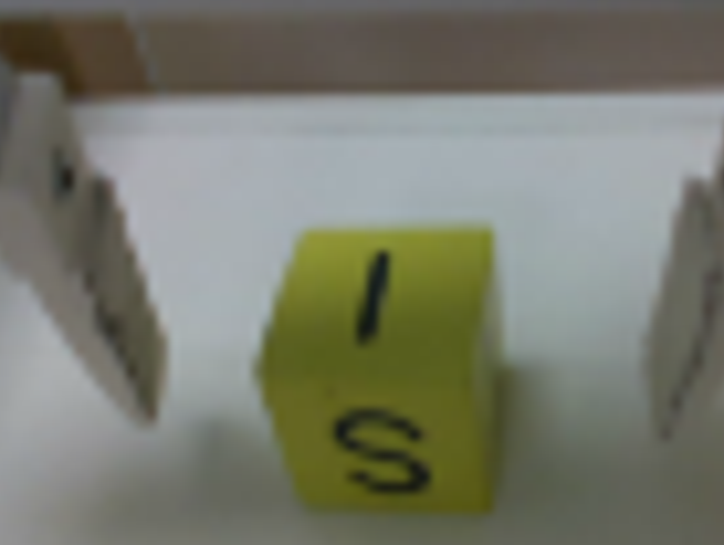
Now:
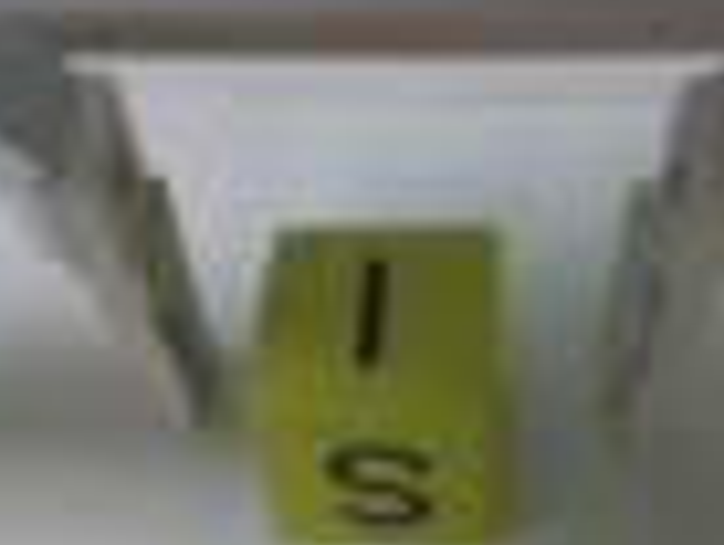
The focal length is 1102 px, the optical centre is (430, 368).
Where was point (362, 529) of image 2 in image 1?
[370, 496]
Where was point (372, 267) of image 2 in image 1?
[378, 260]
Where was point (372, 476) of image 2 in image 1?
[374, 445]
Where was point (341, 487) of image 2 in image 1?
[347, 455]
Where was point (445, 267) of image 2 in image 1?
[442, 259]
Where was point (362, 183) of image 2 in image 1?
[403, 200]
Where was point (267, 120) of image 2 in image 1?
[325, 147]
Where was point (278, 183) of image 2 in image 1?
[329, 201]
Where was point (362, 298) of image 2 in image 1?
[365, 286]
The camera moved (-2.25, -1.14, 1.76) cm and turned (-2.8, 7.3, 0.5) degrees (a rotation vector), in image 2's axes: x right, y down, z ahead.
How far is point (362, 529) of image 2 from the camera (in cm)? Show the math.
In image 1: (370, 496)
Lens distortion: small
With the camera's turn undone = (370, 496) rotated by (2.8, -7.3, -0.5) degrees = (229, 444)
Disparity in x = 229 − 362 = -133 px
Pixels from centre = 229 − 430 = -201 px
Depth = (focal length × move right − pixels from centre × move ahead) ÷ disparity = (1102 × (-2.25) − (-201) × 1.76) ÷ (-133) = (-2479.5 − (-353.76)) ÷ (-133) = -2125.74 ÷ (-133) = 16.0 cm
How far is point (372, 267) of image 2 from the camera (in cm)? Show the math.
In image 1: (378, 260)
Lens distortion: small
With the camera's turn undone = (378, 260) rotated by (2.8, -7.3, -0.5) degrees = (234, 204)
Disparity in x = 234 − 372 = -138 px
Pixels from centre = 234 − 430 = -196 px
Depth = (focal length × move right − pixels from centre × move ahead) ÷ disparity = (1102 × (-2.25) − (-196) × 1.76) ÷ (-138) = (-2479.5 − (-344.96)) ÷ (-138) = -2134.54 ÷ (-138) = 15.5 cm
